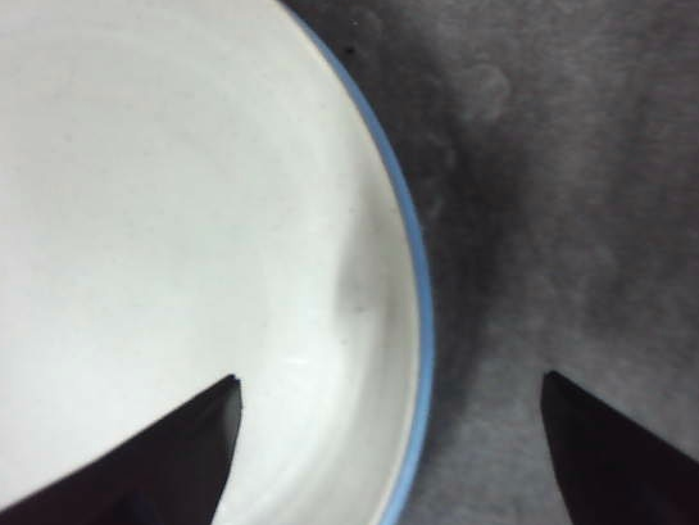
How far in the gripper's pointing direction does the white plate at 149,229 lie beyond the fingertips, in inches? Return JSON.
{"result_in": 2.3}
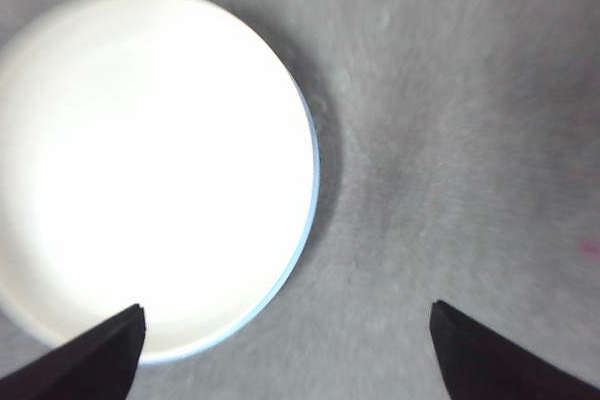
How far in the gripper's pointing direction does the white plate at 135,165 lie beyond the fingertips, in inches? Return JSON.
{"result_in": 6.4}
